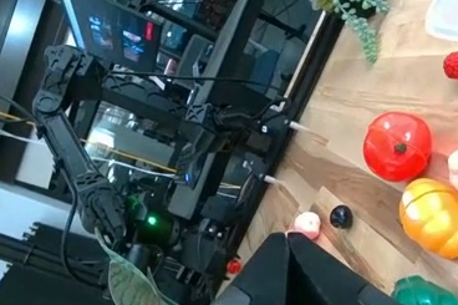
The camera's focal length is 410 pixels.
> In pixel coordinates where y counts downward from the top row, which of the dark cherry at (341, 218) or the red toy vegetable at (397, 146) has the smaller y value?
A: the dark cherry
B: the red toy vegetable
B
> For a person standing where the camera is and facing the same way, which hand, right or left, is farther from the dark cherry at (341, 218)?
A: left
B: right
A
